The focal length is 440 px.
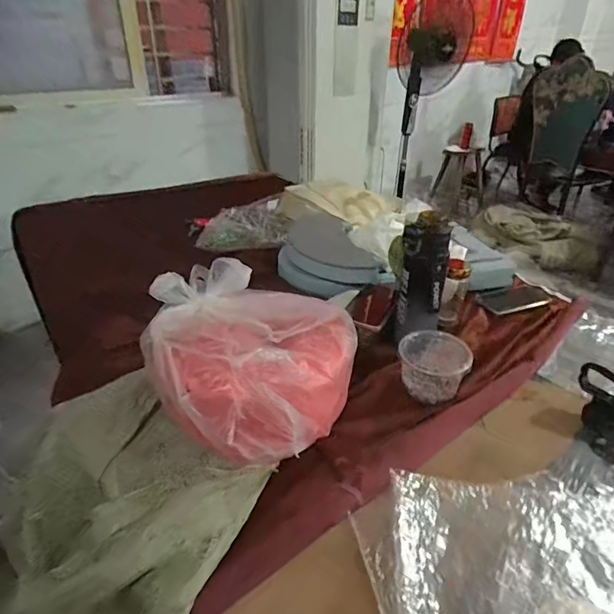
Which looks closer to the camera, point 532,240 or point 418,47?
point 418,47

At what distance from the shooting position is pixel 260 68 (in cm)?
202.3

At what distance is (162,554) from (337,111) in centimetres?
195.5

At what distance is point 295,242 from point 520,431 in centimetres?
56.9

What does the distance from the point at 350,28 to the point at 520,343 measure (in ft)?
5.351

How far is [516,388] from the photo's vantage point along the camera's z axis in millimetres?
733

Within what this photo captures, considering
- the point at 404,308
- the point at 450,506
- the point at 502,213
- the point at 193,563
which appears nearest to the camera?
the point at 193,563

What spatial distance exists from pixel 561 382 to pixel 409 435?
295mm

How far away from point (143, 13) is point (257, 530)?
218.1cm

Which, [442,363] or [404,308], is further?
[404,308]

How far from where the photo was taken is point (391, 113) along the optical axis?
2.446 metres

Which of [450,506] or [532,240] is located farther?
[532,240]

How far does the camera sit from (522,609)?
1.495 ft

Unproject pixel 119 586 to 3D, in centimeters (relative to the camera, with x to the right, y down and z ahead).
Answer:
(-21.3, 31.6, 50.1)

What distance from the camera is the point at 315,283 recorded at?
0.964 m

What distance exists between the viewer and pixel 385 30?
212.9cm

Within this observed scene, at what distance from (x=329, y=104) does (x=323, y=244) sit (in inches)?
49.88

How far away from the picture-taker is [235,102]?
2.372m

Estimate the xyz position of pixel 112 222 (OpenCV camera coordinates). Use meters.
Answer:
(-0.507, -0.219, 1.151)

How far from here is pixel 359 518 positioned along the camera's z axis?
53.5 cm

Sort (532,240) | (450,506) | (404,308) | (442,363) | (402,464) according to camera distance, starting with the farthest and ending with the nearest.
(532,240) → (404,308) → (442,363) → (402,464) → (450,506)

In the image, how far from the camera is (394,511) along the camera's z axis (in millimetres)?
538

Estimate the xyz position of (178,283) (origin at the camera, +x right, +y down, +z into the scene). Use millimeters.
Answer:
(-183, -34, 629)
